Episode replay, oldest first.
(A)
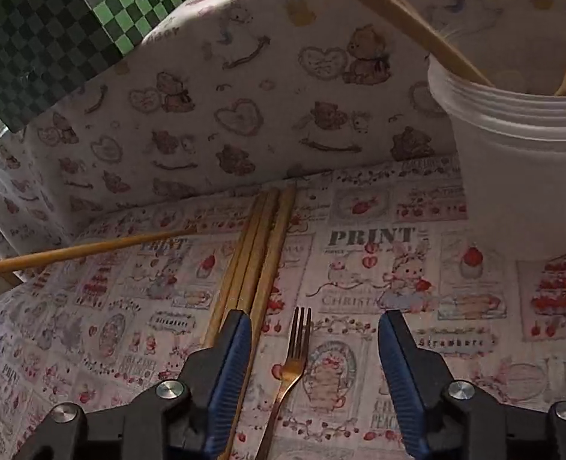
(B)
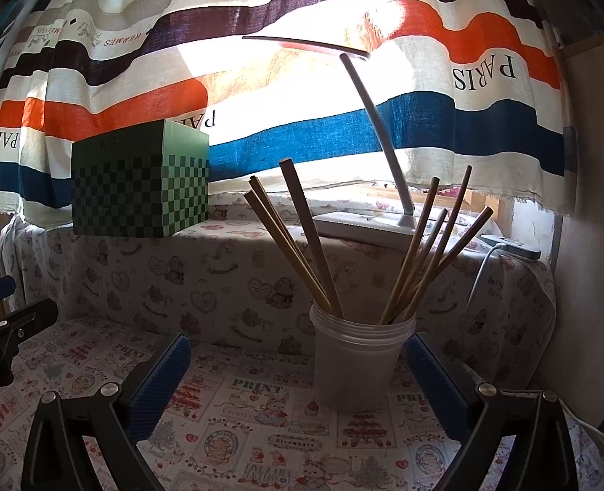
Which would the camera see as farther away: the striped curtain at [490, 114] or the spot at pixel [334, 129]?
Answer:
the spot at pixel [334, 129]
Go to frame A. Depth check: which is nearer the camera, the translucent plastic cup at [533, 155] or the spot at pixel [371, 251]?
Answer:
the translucent plastic cup at [533, 155]
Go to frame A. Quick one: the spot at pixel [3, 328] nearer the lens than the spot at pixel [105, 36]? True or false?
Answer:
false
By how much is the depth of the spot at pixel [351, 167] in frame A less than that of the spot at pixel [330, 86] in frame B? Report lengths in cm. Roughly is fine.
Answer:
6 cm
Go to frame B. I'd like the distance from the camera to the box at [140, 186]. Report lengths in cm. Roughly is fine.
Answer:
24 cm
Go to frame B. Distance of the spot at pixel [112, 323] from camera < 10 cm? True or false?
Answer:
false
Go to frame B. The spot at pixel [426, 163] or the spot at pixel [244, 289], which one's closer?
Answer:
the spot at pixel [426, 163]
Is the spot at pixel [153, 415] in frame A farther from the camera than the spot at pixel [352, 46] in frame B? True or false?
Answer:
false
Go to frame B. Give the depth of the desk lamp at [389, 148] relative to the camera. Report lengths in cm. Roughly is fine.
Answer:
27 cm
